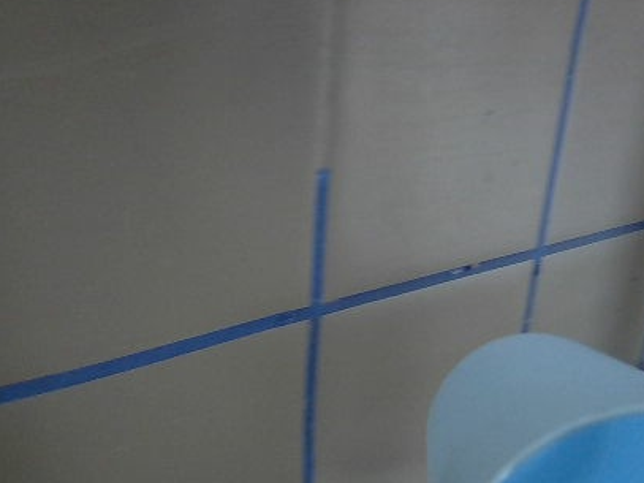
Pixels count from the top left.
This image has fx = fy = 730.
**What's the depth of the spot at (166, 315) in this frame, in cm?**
47.3 centimetres

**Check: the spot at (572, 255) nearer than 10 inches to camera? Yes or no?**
no

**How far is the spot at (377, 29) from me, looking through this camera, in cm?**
50.6 centimetres

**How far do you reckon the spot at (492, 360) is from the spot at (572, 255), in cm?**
57.2 centimetres

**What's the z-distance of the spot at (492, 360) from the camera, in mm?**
180 millimetres

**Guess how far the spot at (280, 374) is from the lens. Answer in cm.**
54.4 centimetres

